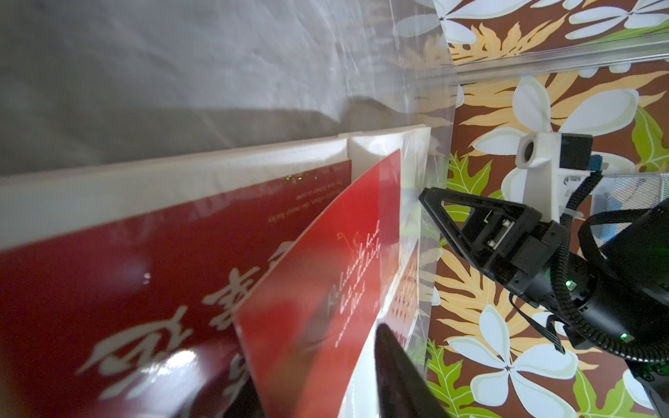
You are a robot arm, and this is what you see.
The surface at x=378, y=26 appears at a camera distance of 165 millimeters.
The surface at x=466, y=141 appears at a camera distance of 581 millimeters.
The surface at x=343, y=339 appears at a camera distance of 110 millimeters.
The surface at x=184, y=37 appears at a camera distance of 66 millimeters.
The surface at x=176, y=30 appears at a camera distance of 64 millimeters.
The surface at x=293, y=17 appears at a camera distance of 98 millimeters.
